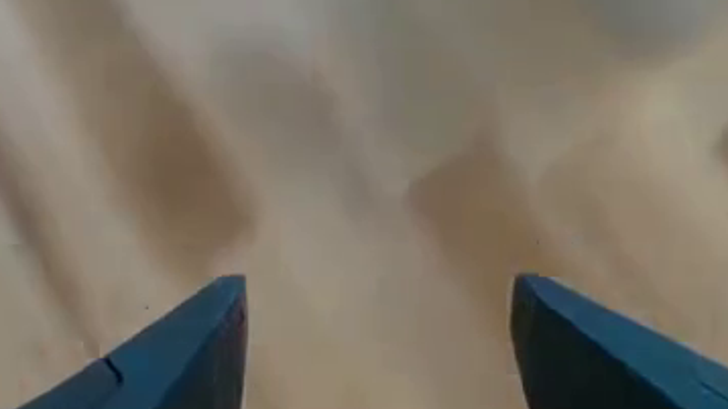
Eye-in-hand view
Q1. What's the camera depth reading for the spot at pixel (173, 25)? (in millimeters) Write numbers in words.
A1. Two hundred forty-six millimetres

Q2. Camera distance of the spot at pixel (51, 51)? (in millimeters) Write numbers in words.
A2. Two hundred fifty-two millimetres

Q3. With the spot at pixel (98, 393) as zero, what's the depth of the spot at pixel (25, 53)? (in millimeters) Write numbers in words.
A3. One hundred eighty-eight millimetres

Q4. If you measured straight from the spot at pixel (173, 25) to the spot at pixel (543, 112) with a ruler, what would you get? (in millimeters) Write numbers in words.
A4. One hundred forty millimetres

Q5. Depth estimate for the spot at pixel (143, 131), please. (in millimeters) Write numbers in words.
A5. Two hundred forty-four millimetres

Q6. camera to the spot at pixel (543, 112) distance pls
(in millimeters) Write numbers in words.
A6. Two hundred twenty-six millimetres

